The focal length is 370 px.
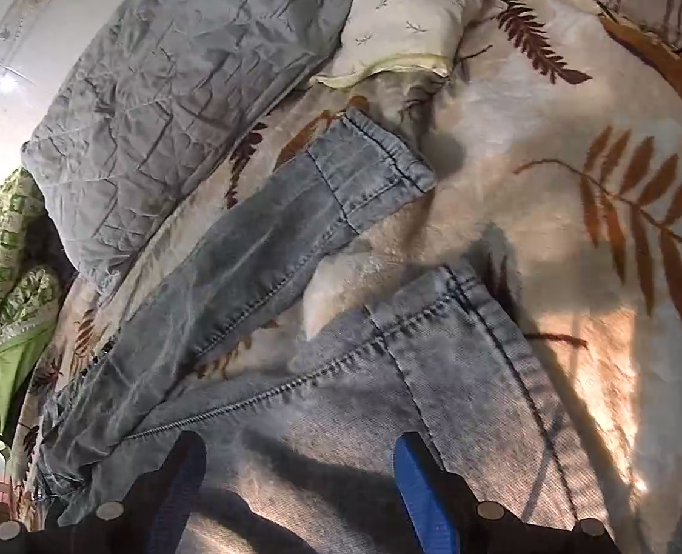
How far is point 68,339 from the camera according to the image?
56.7 centimetres

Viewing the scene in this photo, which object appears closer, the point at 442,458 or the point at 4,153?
the point at 442,458

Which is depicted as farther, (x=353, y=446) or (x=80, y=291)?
(x=80, y=291)

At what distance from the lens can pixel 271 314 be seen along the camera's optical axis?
25.6cm

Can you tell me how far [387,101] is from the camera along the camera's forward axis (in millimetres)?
324

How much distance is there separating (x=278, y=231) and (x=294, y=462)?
6.49 inches

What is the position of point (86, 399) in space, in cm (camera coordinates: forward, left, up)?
(32.3, 27.8, -12.6)

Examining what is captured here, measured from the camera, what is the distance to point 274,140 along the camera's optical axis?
1.335 feet

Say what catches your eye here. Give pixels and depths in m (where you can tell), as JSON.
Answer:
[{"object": "cream pillow", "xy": [410, 14]}, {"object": "cuff", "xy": [369, 165], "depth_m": 0.259}]

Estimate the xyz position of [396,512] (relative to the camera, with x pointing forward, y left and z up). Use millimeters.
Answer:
(141, -28, -103)

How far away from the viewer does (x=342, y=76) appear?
1.254ft

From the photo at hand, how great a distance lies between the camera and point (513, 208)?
0.20 meters

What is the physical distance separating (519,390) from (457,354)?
0.04 meters

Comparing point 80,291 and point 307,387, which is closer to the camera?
point 307,387

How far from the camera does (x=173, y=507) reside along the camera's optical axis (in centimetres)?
7.3

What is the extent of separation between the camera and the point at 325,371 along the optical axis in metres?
0.20

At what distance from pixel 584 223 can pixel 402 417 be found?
5.52 inches

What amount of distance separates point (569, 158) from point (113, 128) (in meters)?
0.51
